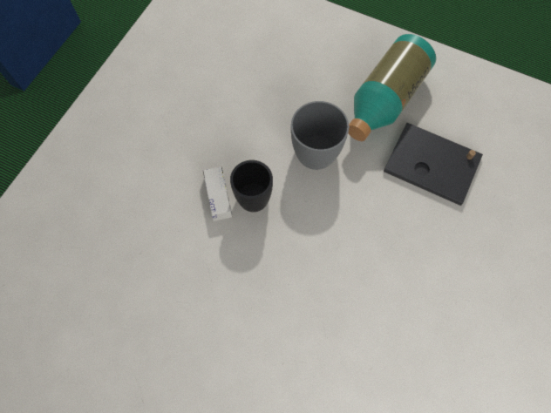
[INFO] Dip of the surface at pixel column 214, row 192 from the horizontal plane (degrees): 0
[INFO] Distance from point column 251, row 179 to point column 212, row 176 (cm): 5
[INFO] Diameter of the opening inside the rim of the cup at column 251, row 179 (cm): 5
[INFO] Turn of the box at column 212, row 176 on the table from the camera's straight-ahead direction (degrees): 12
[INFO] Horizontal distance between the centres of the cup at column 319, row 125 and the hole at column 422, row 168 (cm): 14
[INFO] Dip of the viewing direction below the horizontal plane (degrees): 67
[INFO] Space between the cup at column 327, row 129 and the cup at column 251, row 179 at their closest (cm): 5
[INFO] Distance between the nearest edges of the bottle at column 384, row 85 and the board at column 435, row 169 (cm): 2
